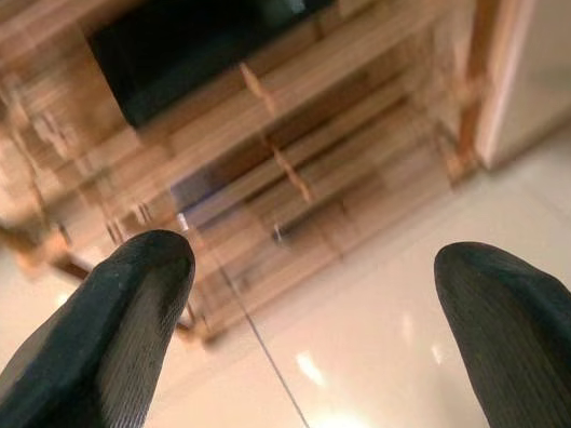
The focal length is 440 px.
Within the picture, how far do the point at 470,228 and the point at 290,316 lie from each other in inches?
14.63

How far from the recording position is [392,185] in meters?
0.861

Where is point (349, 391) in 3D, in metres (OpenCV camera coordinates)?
(0.109, 0.305, 0.755)

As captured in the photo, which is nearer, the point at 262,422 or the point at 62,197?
the point at 62,197

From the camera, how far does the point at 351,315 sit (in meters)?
0.802

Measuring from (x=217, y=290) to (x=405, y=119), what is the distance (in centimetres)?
46.9

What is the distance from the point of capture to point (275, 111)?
1.425ft

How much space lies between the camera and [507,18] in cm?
52.1

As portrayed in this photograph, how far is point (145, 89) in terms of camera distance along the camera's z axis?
1.441 ft

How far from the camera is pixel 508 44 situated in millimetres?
556

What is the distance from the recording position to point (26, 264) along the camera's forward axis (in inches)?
16.57

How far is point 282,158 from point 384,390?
1.389ft

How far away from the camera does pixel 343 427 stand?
735 mm

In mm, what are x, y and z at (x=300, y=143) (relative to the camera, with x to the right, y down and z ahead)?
(23, -111, 690)

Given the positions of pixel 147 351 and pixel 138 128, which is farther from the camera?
pixel 138 128

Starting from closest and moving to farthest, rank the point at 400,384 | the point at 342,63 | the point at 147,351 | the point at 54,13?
the point at 147,351
the point at 54,13
the point at 342,63
the point at 400,384

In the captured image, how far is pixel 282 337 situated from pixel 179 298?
750 mm

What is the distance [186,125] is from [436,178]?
56.8cm

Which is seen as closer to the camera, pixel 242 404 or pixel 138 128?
pixel 138 128

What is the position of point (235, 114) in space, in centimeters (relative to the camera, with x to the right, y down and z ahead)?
(-5.0, -10.0, 43.8)

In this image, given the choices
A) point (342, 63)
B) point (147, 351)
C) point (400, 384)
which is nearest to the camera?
point (147, 351)

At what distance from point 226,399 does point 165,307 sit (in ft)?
2.585

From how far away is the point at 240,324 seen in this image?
847mm
